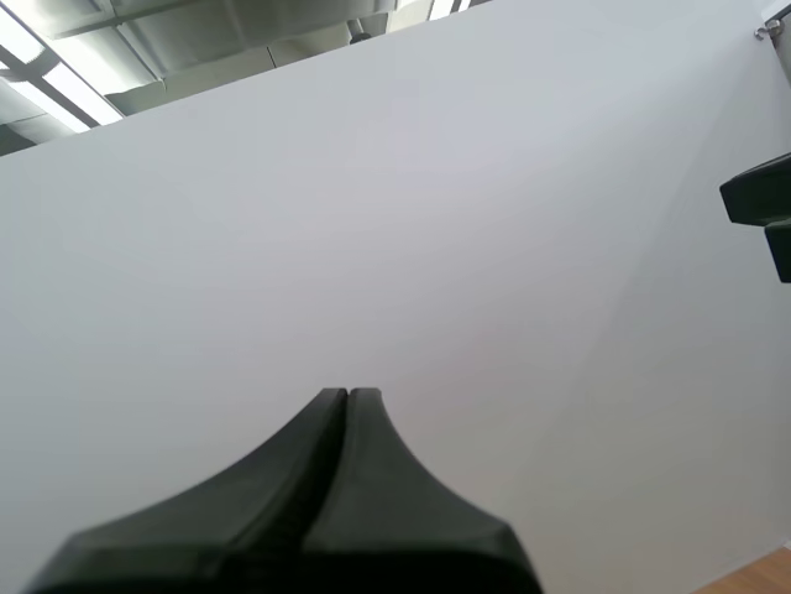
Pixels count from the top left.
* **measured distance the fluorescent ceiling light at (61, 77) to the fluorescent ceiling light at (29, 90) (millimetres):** 134
